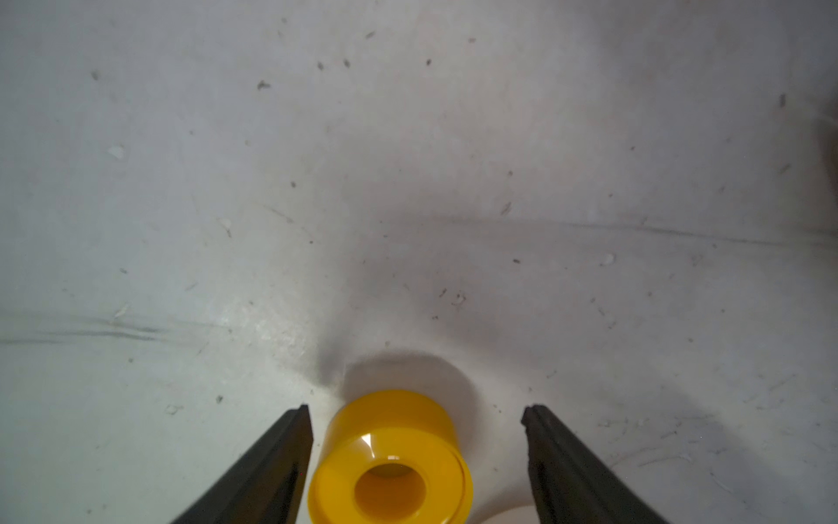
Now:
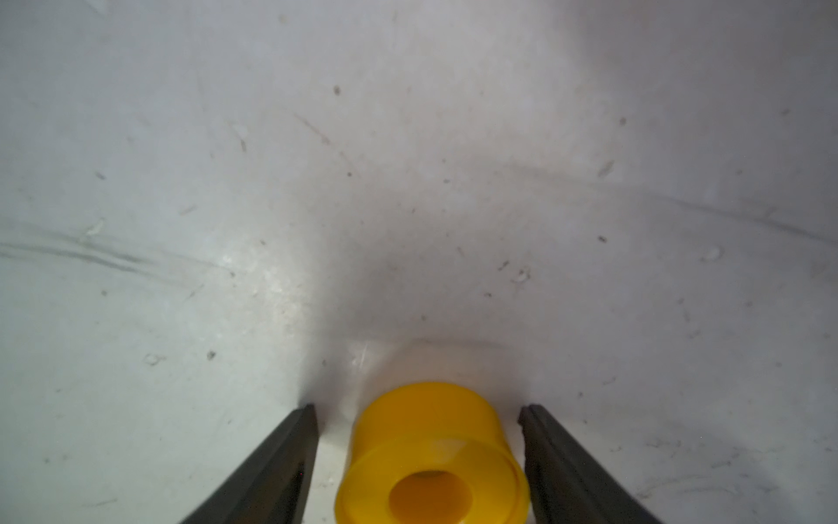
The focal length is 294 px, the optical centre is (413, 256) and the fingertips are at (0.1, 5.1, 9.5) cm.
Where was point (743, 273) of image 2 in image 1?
[637, 271]
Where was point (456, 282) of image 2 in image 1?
[407, 311]
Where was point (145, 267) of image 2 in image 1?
[162, 335]
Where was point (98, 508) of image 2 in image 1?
out of view
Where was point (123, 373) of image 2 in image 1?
[149, 425]
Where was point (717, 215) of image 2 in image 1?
[604, 229]
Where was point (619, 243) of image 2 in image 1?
[531, 262]
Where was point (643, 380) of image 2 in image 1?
[579, 369]
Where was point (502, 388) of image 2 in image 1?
[462, 392]
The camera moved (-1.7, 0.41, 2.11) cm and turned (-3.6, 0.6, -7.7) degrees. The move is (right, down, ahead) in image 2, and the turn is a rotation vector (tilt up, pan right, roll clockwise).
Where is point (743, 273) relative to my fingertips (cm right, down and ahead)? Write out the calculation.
Same point in image 1: (637, 271)
Lens distortion: small
Without the rotation = (637, 271) rotated by (3.6, -0.6, 7.7) degrees = (628, 282)
Parallax in x = 628 - 743 = -115 px
Pixels from centre = 628 - 413 = 215 px
Depth = (focal length · move right - pixels from centre · move ahead) / parallax = (294 · (-1.7) - 215 · 2.11) / (-115) = (-499.8 - 453.65) / (-115) = -953.45 / (-115) = 8.3 cm
Right of the camera = (x - centre x) · depth / focal length = (743 - 413) · 8.3 / 294 = 9.3 cm
Down from the camera = (y - centre y) · depth / focal length = (273 - 256) · 8.3 / 294 = 0.5 cm
From the fingertips = (right, down, depth) - fingertips = (9.3, 0.5, 8.3) - (0.1, 5.1, 9.5) = (9.2, -4.6, -1.2) cm
Is that point where the fingertips would close? no
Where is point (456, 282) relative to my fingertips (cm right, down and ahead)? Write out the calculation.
Same point in image 1: (407, 311)
Lens distortion: small
Without the rotation = (407, 311) rotated by (3.6, -0.6, 7.7) degrees = (398, 291)
Parallax in x = 398 - 456 = -58 px
Pixels from centre = 398 - 413 = -15 px
Depth = (focal length · move right - pixels from centre · move ahead) / parallax = (294 · (-1.7) - (-15) · 2.11) / (-58) = (-499.8 - (-31.65)) / (-58) = -468.15 / (-58) = 8.1 cm
Right of the camera = (x - centre x) · depth / focal length = (456 - 413) · 8.1 / 294 = 1.2 cm
Down from the camera = (y - centre y) · depth / focal length = (282 - 256) · 8.1 / 294 = 0.7 cm
From the fingertips = (right, down, depth) - fingertips = (1.2, 0.7, 8.1) - (0.1, 5.1, 9.5) = (1.1, -4.4, -1.4) cm
Is that point where the fingertips would close? no
